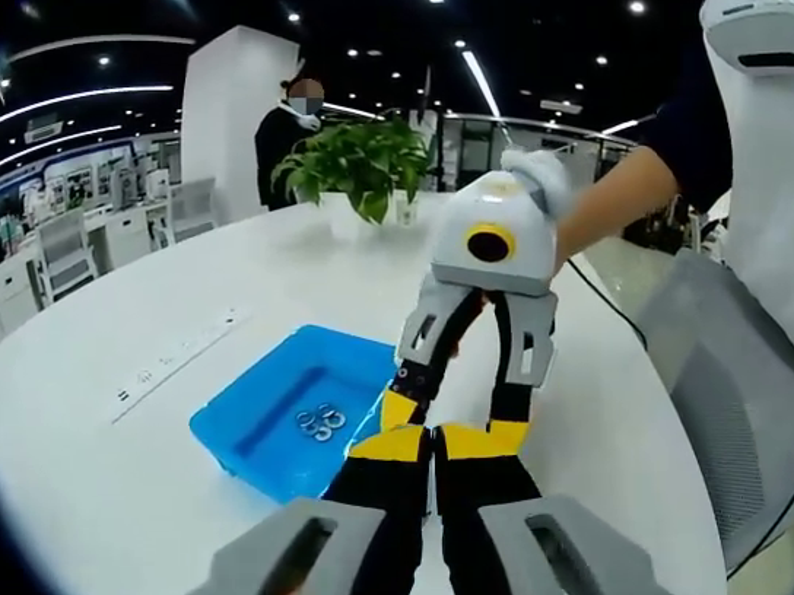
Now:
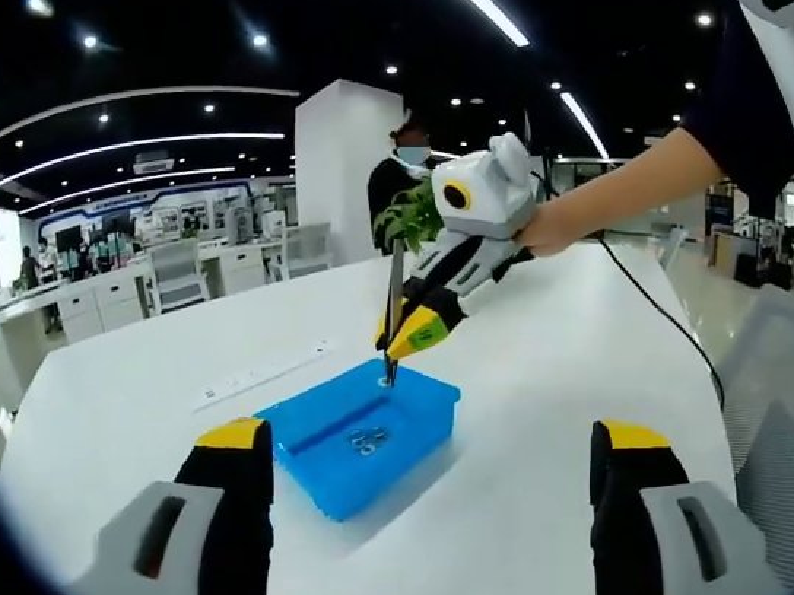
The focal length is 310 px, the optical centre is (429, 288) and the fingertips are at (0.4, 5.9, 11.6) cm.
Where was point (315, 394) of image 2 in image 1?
[250, 378]
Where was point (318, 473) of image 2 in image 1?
[275, 470]
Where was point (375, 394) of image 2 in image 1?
[308, 366]
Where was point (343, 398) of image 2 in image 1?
[278, 378]
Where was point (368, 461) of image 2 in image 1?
[328, 447]
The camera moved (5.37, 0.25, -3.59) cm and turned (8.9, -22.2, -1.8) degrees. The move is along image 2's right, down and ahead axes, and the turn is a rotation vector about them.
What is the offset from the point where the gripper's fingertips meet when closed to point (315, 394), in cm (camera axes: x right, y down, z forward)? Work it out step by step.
Same point in image 1: (250, 378)
Lens distortion: too large to triangulate
Estimated depth: about 28.5 cm
Right of the camera: about -11.5 cm
Down from the camera: about 10.8 cm
From the fingertips = (right, down, depth) - fingertips = (-11.5, 10.8, 28.5) - (0.4, 5.9, 11.6) = (-11.9, 4.9, 16.9) cm
Would the fingertips close on that exact spot? no
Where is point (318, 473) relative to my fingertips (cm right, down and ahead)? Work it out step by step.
Same point in image 1: (275, 470)
Lens distortion: too large to triangulate
Estimated depth: about 22.8 cm
Right of the camera: about -9.9 cm
Down from the camera: about 16.6 cm
From the fingertips = (right, down, depth) - fingertips = (-9.9, 16.6, 22.8) - (0.4, 5.9, 11.6) = (-10.3, 10.7, 11.2) cm
Would the fingertips close on that exact spot? no
